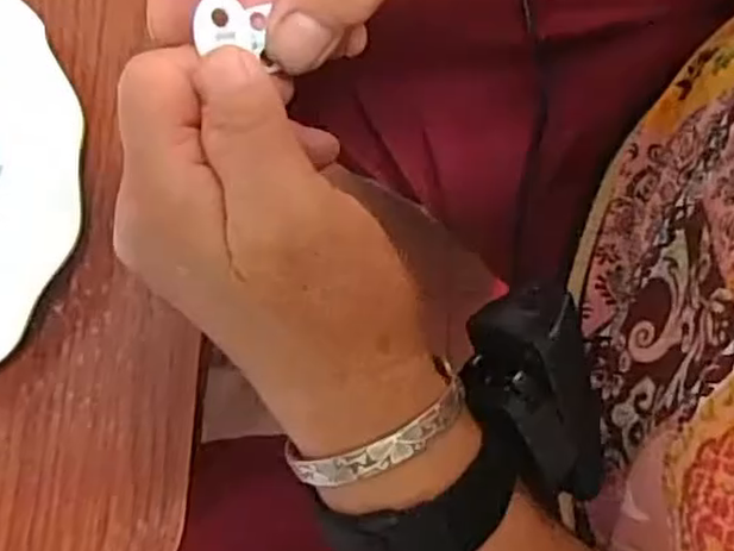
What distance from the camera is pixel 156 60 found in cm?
20.8

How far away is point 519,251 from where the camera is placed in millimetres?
446

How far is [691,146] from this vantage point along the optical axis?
0.26m

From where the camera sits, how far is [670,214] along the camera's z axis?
268mm

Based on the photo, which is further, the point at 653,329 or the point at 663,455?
the point at 653,329

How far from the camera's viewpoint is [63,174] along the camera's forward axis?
303mm

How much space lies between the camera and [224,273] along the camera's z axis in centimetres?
19.0

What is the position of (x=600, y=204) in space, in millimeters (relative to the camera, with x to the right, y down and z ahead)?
(105, -33, 346)

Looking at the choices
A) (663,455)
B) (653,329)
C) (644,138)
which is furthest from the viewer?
(644,138)

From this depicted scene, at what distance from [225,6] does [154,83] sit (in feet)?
0.10

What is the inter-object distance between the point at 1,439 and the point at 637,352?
0.790ft

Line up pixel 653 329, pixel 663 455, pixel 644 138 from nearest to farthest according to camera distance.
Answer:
pixel 663 455 < pixel 653 329 < pixel 644 138

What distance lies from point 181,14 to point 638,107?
0.905 feet

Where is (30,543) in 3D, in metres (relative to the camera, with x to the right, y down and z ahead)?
(-0.123, 0.098, 0.303)

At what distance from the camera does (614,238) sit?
0.30 metres

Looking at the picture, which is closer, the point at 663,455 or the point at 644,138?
the point at 663,455

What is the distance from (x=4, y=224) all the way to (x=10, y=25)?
7.8 centimetres

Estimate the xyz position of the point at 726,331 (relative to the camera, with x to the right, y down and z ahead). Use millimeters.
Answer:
(99, 15, 213)

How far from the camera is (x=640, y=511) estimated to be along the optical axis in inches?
10.06

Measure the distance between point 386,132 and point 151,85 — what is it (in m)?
0.26

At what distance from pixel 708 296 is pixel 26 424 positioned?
251 mm

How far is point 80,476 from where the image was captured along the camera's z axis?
31.0cm
